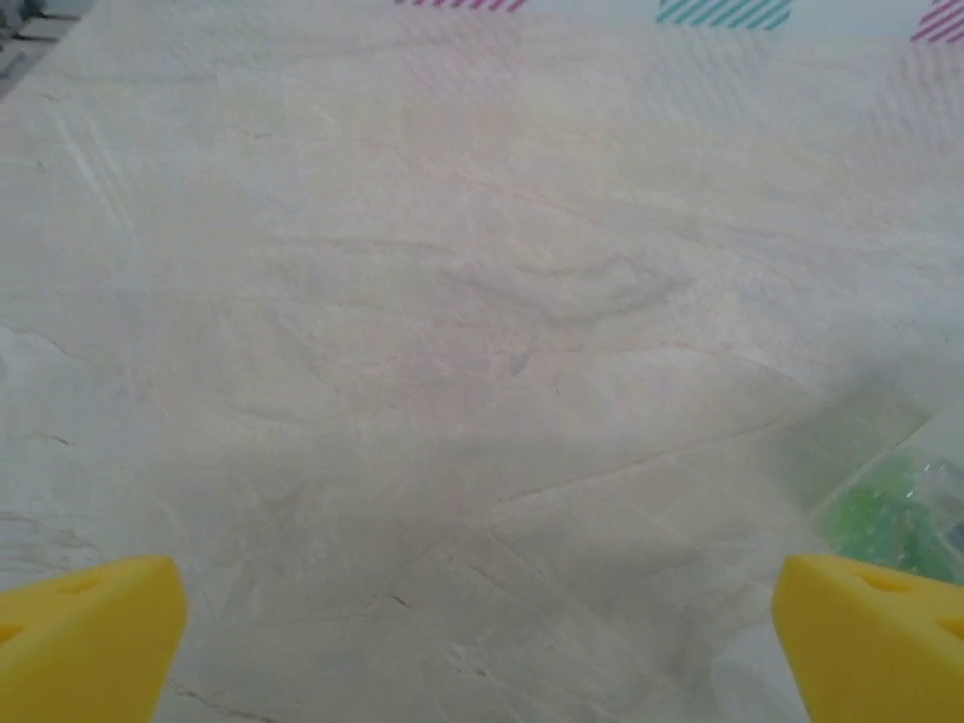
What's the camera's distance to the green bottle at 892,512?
Looks like 7.1 inches.
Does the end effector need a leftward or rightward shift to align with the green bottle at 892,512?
Right!
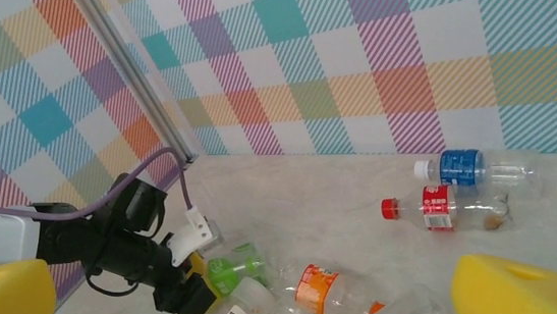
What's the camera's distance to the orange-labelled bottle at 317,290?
Looks like 19.6 inches.
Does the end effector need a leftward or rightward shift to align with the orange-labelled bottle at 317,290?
Right!
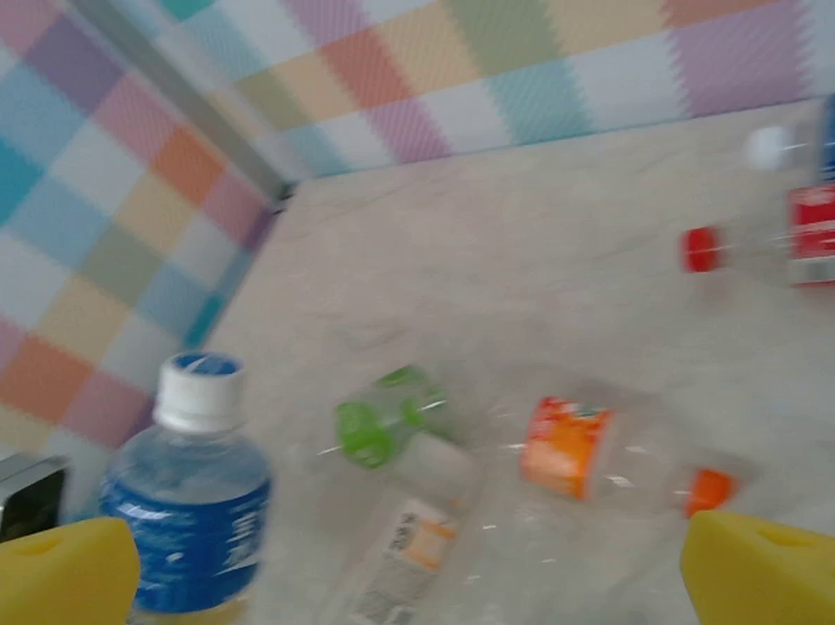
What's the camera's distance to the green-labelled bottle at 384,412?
Looks like 16.3 inches.
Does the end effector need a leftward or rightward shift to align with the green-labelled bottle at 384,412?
Left!
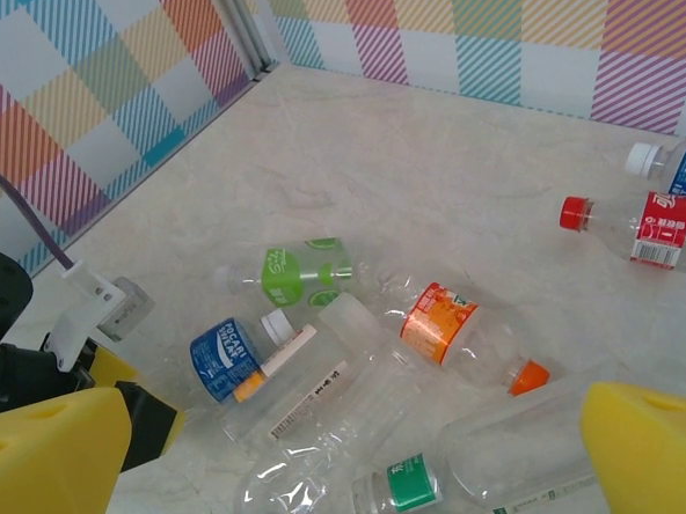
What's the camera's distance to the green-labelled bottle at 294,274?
Looks like 16.8 inches.
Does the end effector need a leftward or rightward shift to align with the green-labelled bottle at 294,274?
Left!
